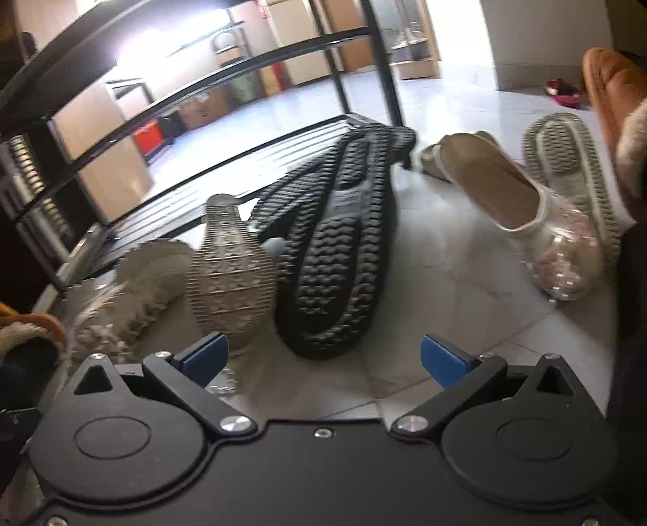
The distance from the camera to the surface at column 287, row 81 is 2461 millimeters.
Of the surface at column 135, row 231 and the black rubber-soled shoe at column 336, row 251, the more remote from the camera is the surface at column 135, row 231.
The camera's distance to the surface at column 354, row 284 comes out to 264 millimeters.
The surface at column 121, row 385 is at a depth of 62 millimeters.
